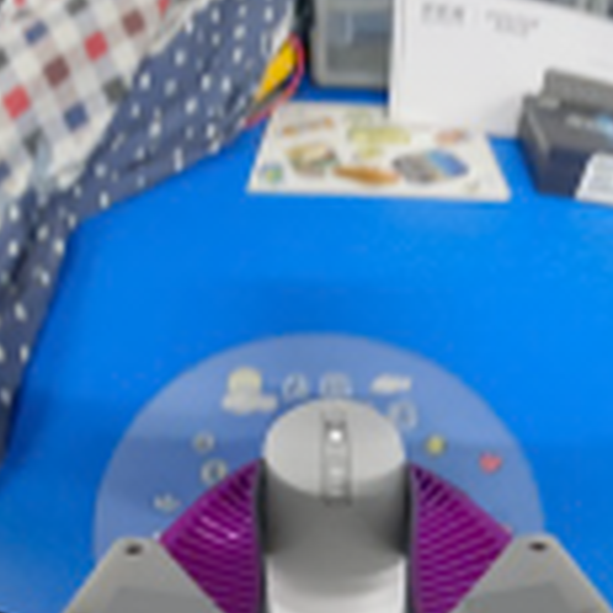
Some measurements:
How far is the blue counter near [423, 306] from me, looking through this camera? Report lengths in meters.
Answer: 0.279 m
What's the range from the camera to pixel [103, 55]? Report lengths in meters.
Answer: 0.285 m
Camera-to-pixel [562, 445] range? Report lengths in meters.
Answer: 0.214 m
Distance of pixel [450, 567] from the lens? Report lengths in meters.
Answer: 0.092 m
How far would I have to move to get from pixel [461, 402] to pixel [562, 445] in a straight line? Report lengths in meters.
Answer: 0.063 m
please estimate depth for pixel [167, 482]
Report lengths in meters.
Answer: 0.214 m
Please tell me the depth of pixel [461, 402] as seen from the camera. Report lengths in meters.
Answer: 0.231 m
